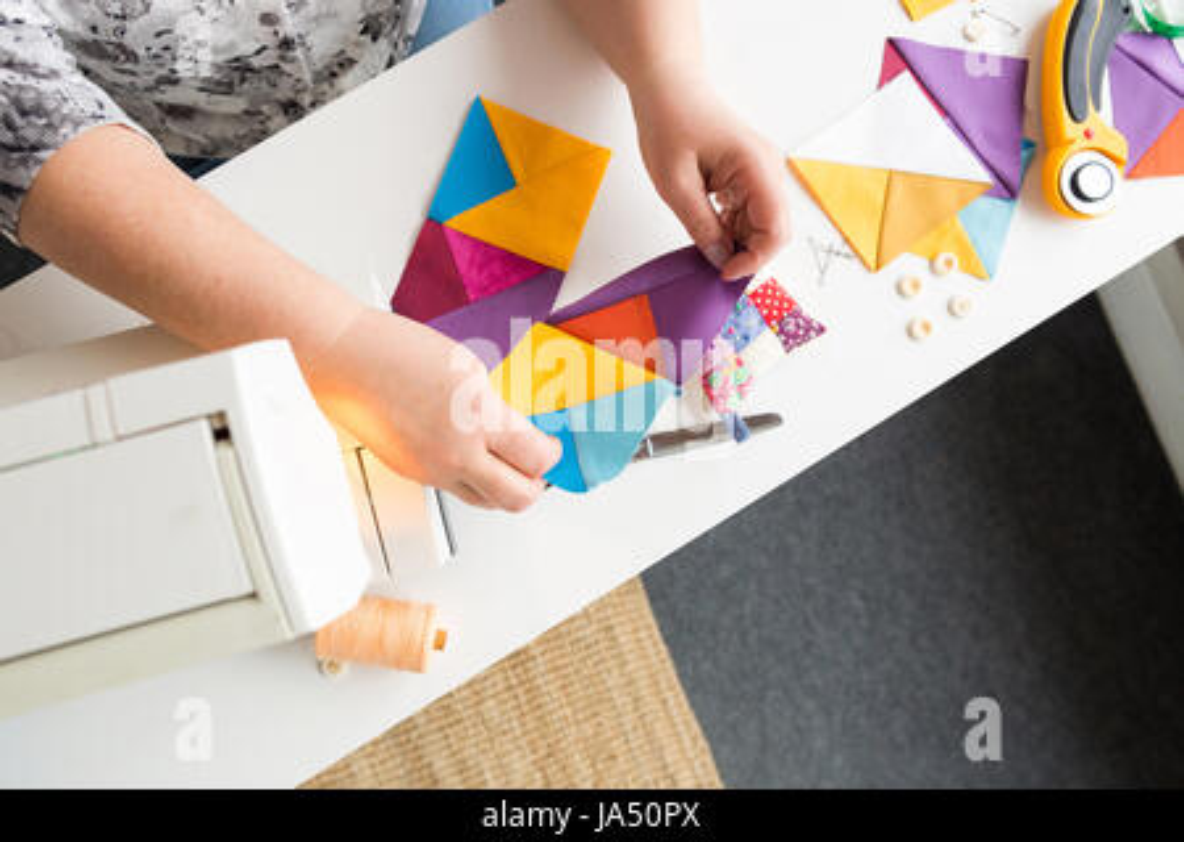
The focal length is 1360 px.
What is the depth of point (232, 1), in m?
0.857
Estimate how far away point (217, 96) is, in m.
0.936
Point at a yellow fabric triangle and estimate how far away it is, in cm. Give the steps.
Location: (561, 372)
Edge pixels: (490, 374), (651, 372)
Size in the image = sqrt((651 - 490)^2 + (374 - 372)^2) = 161 px
Actual size: about 10.5 cm
Depth = focal length * actual size / size in the image = 1360 * 10.5 / 161 = 88.7 cm
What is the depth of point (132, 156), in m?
0.773
